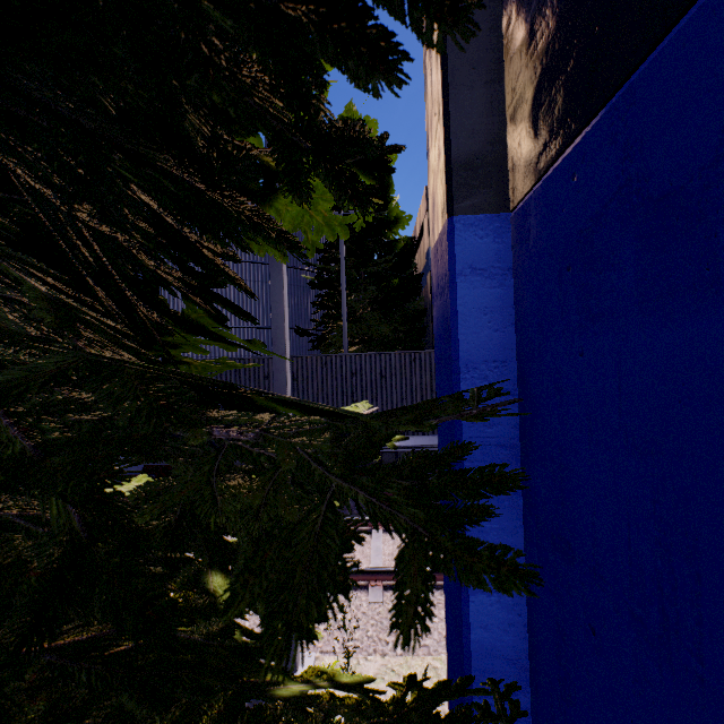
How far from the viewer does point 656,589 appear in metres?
1.49

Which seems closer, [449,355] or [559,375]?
[559,375]

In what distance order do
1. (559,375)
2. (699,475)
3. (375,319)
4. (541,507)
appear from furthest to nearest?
(375,319), (541,507), (559,375), (699,475)

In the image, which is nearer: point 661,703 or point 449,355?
point 661,703

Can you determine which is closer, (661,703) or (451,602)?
(661,703)

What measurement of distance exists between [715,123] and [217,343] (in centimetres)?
416

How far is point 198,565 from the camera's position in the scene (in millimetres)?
2803

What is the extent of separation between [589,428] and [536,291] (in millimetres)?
1014

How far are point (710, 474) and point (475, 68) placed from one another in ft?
10.7

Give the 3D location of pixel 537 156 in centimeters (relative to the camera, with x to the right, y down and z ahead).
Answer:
(117, -136, 240)

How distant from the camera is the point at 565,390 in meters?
2.16

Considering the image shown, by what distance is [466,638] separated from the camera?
293cm

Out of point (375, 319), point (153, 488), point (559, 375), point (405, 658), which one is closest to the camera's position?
point (153, 488)

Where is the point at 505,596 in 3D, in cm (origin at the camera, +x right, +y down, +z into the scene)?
(114, 188, 289)

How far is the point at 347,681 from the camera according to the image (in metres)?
2.68

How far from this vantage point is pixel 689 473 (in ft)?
4.30

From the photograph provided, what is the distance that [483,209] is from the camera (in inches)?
115

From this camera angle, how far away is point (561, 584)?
7.53ft

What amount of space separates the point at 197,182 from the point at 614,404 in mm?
1953

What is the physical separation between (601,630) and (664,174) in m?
2.17

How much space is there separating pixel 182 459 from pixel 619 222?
2807 mm

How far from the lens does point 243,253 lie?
17.0 metres

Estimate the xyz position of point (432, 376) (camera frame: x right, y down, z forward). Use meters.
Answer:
(1.99, 0.40, 10.16)
